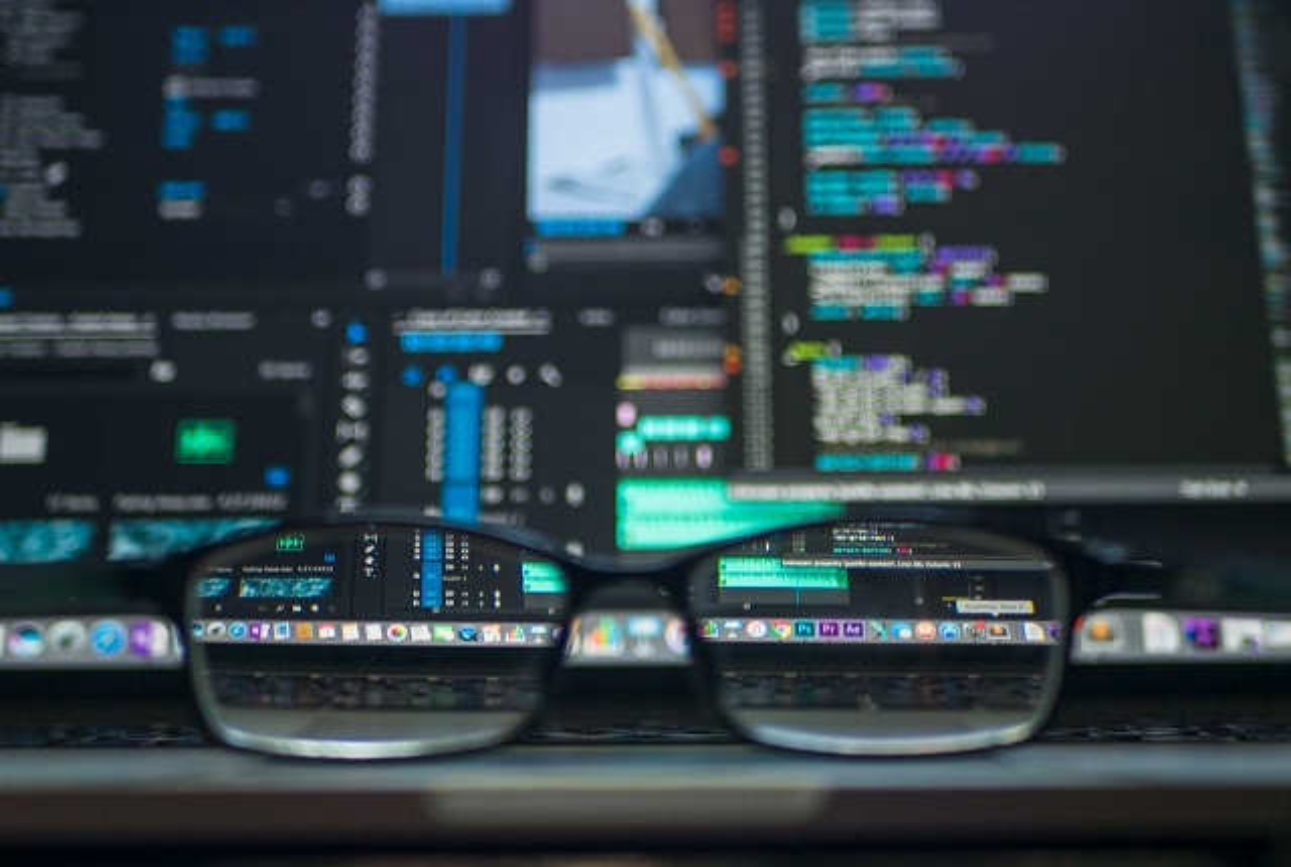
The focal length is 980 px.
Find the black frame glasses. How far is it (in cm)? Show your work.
Location: (523, 607)
Edges: (184, 632), (1064, 632)
Size in the image = 1064 - 184 = 880 px
Real size: about 13.2 cm
Depth = focal length * real size / size in the image = 980 * 13.2 / 880 = 14.7 cm
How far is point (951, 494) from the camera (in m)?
0.177
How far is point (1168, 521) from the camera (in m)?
0.179
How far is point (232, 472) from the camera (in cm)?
18.0
